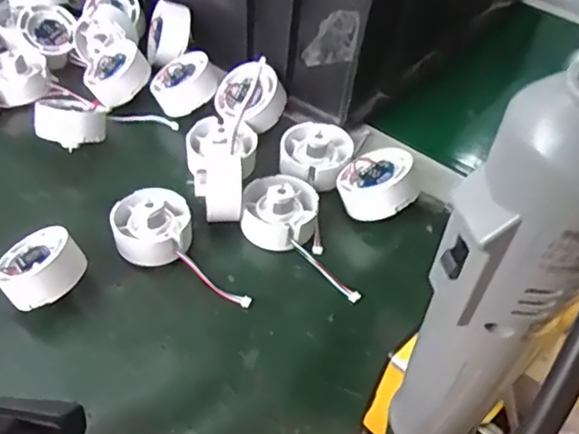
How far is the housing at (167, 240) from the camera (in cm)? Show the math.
Edge pixels: (163, 188), (244, 308)
Actual span ≈ 9.9 cm
Span in the image = √((244 − 163)² + (308 − 188)²) = 145 px
Focal length ≈ 590 px
Distance from the camera = focal length × actual span / span in the image = 590 × 9.9 / 145 = 40.3 cm
